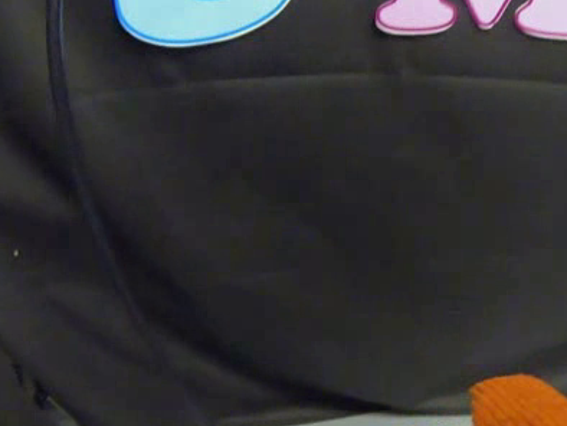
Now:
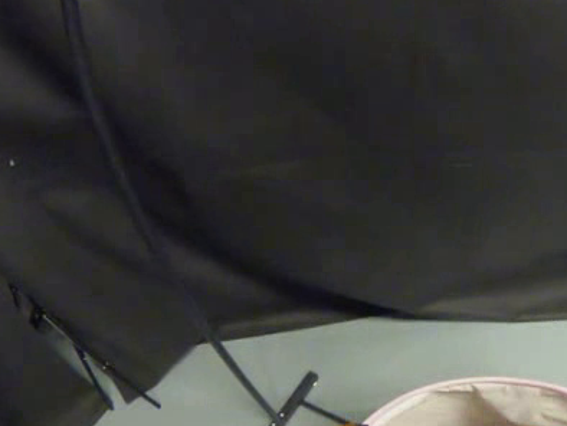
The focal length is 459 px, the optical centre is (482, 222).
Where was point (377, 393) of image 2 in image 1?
out of view
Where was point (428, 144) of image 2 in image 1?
[411, 248]
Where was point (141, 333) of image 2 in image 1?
[143, 420]
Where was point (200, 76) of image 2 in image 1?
[191, 184]
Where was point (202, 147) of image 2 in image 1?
[195, 251]
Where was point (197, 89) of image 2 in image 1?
[189, 196]
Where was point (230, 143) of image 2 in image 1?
[222, 248]
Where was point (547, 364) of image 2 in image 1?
out of view
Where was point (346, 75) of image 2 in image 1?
[327, 185]
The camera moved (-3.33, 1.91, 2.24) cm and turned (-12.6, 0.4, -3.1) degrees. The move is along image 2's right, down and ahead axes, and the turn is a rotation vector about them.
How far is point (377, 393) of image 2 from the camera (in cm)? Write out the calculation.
Same point in image 1: out of view, so can't triangulate
Estimated depth ≈ 92.4 cm
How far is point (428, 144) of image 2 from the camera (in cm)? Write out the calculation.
Same point in image 1: (411, 248)
Lens distortion: too large to triangulate
Estimated depth ≈ 71.1 cm
